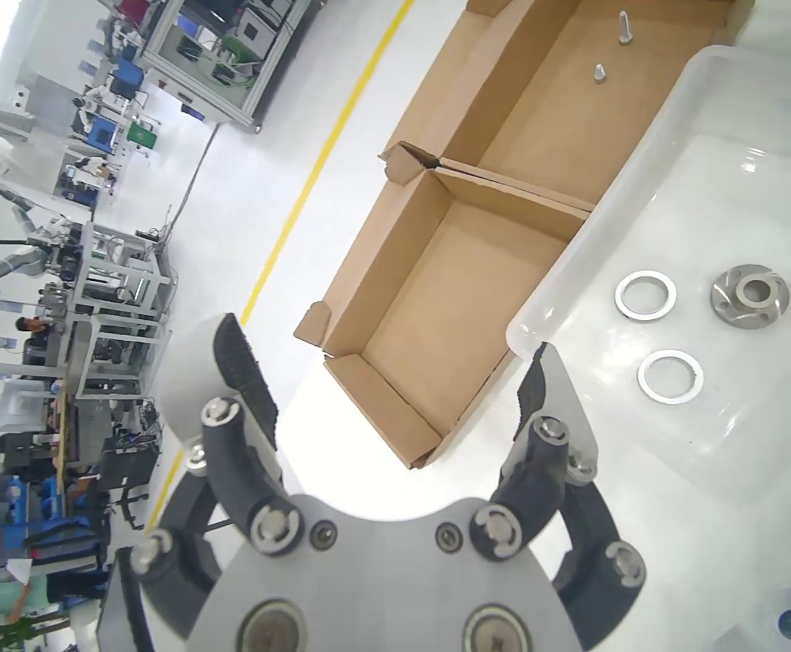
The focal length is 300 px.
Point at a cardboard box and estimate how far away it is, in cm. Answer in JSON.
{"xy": [448, 252], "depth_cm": 42.6}
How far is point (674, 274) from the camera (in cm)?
26.7
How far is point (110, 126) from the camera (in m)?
4.58
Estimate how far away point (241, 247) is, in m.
2.38
